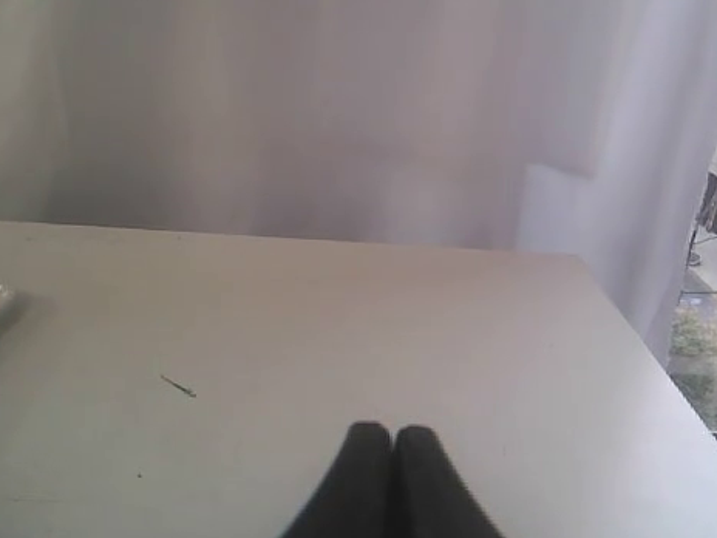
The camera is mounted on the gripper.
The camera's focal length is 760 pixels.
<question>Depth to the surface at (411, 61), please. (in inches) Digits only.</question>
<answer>28.5</answer>
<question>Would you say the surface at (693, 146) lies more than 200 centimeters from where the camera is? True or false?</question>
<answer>False.</answer>
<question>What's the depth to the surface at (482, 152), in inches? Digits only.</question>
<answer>30.0</answer>
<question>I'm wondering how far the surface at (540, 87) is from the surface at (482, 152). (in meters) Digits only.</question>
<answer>0.082</answer>
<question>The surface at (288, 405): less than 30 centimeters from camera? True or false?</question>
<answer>False.</answer>
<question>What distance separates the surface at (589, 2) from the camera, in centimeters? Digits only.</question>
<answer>70.4</answer>
